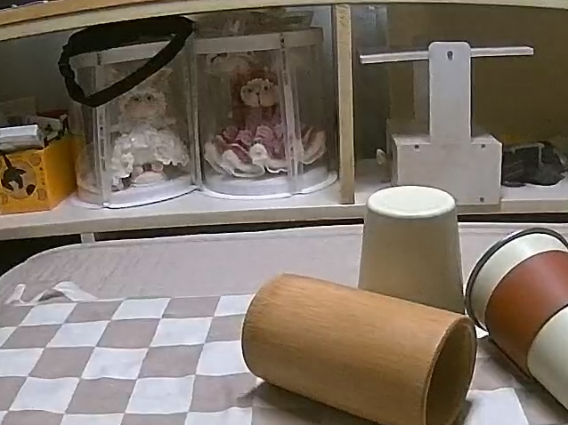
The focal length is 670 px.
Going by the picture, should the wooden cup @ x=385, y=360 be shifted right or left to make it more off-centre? right
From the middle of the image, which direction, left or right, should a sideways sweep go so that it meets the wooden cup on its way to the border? right
